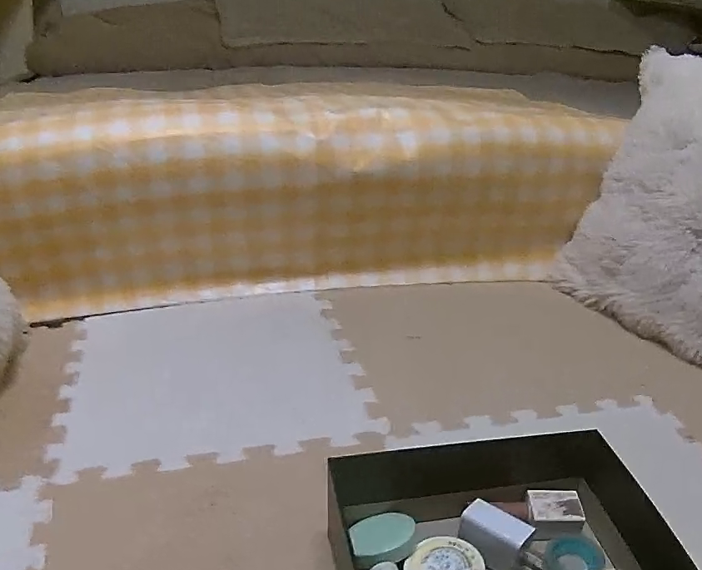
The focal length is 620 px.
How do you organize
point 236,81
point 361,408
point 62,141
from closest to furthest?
point 361,408 < point 62,141 < point 236,81

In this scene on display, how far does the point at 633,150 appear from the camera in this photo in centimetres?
71.8

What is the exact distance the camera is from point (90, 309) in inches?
27.66

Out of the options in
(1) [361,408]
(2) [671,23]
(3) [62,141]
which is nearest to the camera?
(1) [361,408]

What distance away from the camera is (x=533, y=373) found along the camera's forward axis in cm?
60.5

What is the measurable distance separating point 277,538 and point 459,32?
177.0 centimetres

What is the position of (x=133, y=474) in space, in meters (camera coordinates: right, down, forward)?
(-0.172, 0.143, 0.451)

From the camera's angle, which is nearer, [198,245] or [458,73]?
[198,245]

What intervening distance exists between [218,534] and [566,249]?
0.59 meters

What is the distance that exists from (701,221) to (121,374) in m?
0.64

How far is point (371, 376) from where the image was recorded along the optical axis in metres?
0.59

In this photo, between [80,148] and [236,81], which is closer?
[80,148]

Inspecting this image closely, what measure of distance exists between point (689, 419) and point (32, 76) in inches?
65.43

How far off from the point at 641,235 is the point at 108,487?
0.62 metres

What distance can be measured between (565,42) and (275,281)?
5.202 ft

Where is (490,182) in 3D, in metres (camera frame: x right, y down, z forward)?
(0.166, -0.128, 0.734)

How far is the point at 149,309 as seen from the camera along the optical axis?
71.3cm

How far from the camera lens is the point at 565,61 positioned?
1.85 meters

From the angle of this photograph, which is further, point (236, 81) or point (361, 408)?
point (236, 81)

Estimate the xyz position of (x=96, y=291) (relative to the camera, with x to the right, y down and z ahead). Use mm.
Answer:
(-303, -3, 705)

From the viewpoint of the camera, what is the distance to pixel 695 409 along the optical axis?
560 mm

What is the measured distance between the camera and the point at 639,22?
208.8 centimetres

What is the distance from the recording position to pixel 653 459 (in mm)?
485
